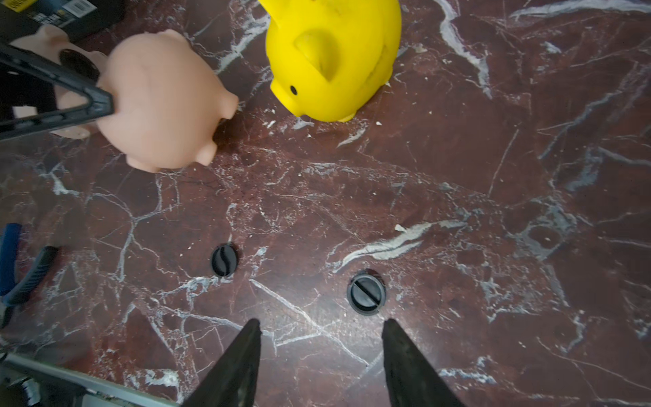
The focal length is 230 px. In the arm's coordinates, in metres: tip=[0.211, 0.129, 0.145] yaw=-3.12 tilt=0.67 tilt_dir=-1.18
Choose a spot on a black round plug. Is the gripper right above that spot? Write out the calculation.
Black round plug: pixel (366, 293)
Where the gripper would land: (358, 279)
Offset right in the image ≈ 0.007 m
Offset up in the image ≈ -0.012 m
Image right, in the arm's axes = (cos(yaw), sin(yaw)) = (cos(-3.12), sin(-3.12)) = (-1.000, -0.022)
Image up, in the arm's axes = (-sin(yaw), cos(yaw)) = (0.022, -1.000)
Move = offset right × image right + offset up × image up = 0.007 × (-1.000, -0.022) + (-0.012) × (0.022, -1.000) = (-0.007, 0.012) m
Target = tip + move = (0.211, 0.129) + (-0.007, 0.012) = (0.204, 0.141) m
Distance to move = √((-0.007)² + 0.012²) = 0.014 m
Lined up (within 0.02 m)? 0.014 < 0.02, so yes
